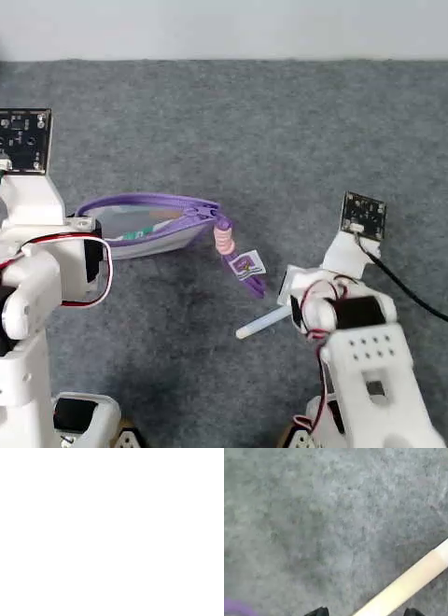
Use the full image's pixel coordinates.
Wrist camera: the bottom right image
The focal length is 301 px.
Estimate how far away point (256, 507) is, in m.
0.189
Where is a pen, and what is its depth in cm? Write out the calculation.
Location: (402, 588)
Endpoints: (377, 594), (392, 612)
Span in the image = √((392 − 377)² + (612 − 594)²) = 23 px
Physical span ≈ 1.3 cm
Depth = focal length × physical span ÷ span in the image = 301 × 1.3 ÷ 23 = 17.0 cm
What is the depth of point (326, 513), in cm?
17.9
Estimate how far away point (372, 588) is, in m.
0.172
